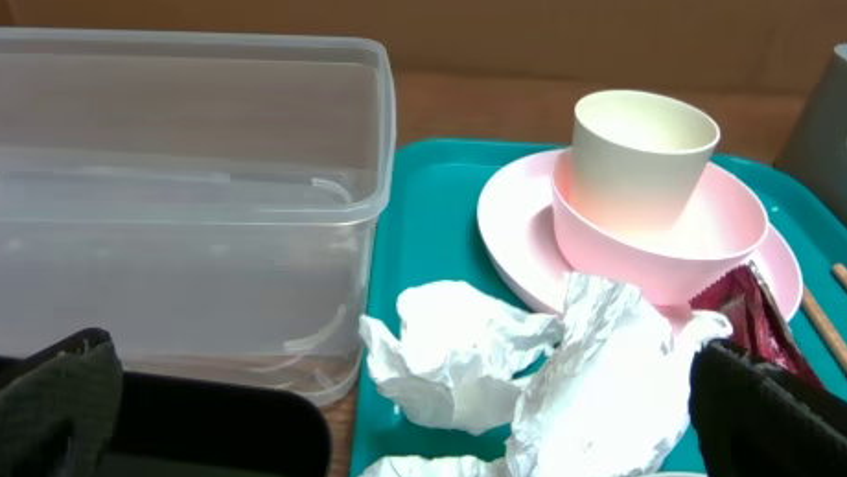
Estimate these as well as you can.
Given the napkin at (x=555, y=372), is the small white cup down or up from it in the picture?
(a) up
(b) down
a
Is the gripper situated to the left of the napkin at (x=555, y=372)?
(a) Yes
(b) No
a
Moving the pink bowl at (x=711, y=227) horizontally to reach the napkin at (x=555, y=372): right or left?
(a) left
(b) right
a
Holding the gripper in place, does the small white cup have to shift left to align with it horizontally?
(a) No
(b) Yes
b
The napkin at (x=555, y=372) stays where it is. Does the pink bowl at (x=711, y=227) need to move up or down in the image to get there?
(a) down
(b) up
a
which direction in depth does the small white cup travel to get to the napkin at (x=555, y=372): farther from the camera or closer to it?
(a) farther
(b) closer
b
